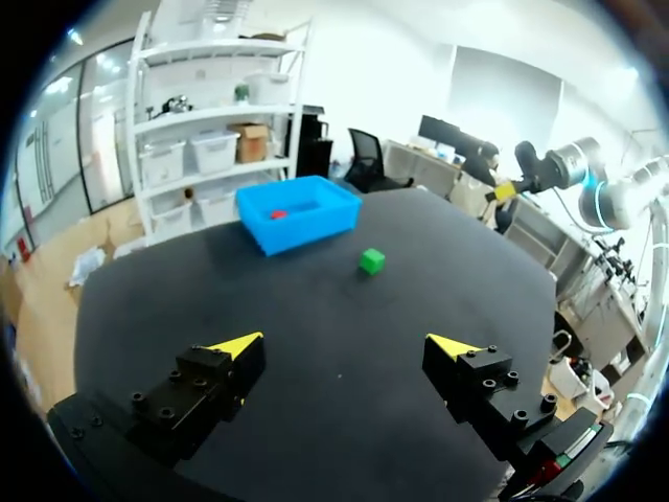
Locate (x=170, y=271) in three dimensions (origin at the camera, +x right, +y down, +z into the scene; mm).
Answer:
(-299, 27, 295)

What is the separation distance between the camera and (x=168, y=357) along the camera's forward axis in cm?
19.1

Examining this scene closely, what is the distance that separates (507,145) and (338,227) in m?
3.241

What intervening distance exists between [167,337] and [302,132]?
1.853 metres

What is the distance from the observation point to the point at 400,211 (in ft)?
2.113

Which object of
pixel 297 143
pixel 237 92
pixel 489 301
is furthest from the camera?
pixel 297 143

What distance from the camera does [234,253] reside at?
1.214 ft

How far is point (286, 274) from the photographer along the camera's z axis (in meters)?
0.354

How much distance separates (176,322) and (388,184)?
1690 mm

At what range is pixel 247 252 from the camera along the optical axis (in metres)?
0.379

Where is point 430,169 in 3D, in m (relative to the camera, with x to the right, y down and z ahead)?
(1.265, -1.261, 2.897)

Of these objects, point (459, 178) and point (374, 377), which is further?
point (459, 178)

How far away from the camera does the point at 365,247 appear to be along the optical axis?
1.506ft

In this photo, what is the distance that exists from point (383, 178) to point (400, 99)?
1589mm

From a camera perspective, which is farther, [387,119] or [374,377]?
[387,119]

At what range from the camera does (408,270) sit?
422 mm

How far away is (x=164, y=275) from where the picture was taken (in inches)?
11.18

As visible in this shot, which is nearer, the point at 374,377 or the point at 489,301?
the point at 374,377

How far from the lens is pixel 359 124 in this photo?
7.089ft

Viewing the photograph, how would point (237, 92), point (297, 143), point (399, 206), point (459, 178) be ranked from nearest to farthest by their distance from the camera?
1. point (399, 206)
2. point (237, 92)
3. point (297, 143)
4. point (459, 178)

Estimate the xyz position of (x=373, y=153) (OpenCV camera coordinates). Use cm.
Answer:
(22.0, -76.1, 150.5)

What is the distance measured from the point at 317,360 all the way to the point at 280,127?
1930 millimetres

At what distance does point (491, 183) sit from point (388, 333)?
1.882 m
